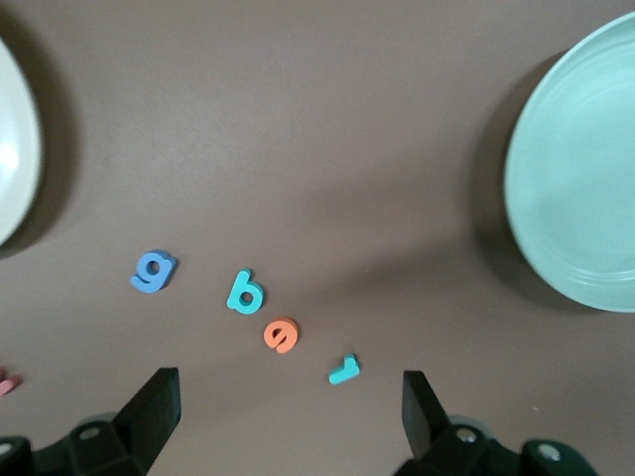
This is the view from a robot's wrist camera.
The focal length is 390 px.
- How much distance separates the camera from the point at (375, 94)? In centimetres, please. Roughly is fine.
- 27 cm
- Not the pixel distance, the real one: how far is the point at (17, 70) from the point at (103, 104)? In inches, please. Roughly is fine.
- 2 in
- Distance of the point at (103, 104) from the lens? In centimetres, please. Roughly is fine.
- 27 cm
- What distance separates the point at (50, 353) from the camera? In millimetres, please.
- 311 mm
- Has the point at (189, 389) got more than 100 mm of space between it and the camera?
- yes
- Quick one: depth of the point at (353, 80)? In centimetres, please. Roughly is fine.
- 27 cm
